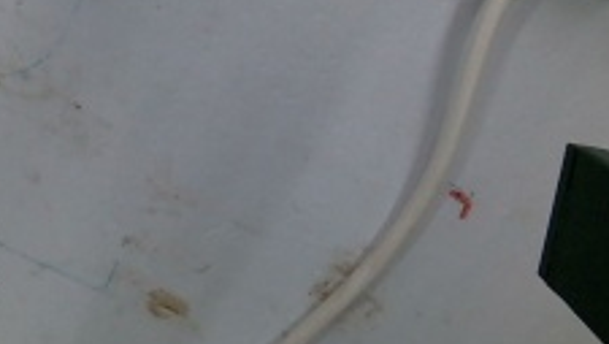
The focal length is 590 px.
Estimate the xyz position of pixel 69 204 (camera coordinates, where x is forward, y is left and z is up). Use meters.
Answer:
(0.204, 0.086, -0.012)

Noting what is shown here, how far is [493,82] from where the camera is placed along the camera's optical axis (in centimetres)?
21.3

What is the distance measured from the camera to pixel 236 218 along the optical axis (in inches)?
8.36

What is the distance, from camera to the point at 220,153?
207mm

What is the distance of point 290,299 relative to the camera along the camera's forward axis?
22.0 centimetres

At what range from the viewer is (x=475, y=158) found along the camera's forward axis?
218 mm

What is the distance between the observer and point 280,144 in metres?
0.21

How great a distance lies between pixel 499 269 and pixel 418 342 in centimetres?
4.0

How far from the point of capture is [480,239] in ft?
0.73

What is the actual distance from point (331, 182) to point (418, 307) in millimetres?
57

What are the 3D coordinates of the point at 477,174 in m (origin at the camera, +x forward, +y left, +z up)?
(0.219, -0.060, -0.001)

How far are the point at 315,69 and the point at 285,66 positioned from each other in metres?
0.01

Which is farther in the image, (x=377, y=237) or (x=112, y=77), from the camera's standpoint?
(x=377, y=237)

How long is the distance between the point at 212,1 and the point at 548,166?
13.1cm

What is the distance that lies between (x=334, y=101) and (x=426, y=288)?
0.08 meters

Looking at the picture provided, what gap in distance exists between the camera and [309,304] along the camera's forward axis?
22.2 centimetres

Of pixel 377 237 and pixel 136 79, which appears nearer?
pixel 136 79

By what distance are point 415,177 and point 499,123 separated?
34mm

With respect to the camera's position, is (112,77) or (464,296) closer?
(112,77)

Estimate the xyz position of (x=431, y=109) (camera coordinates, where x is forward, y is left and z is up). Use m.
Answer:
(0.213, -0.043, 0.022)

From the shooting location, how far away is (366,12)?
0.20 meters
